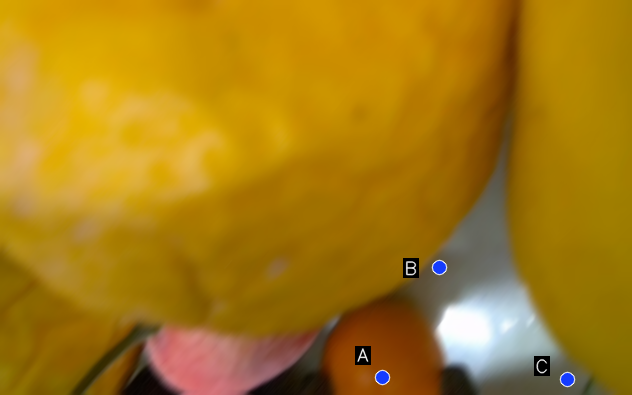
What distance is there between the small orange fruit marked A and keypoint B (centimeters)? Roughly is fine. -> 3 centimeters.
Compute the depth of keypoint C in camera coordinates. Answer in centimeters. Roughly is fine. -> 11 centimeters.
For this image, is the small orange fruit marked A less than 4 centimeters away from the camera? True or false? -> False.
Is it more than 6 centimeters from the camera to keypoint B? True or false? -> True.
